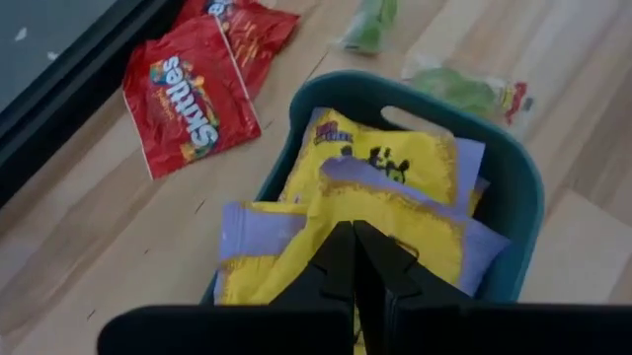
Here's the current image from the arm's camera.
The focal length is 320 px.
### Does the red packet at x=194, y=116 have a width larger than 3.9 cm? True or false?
true

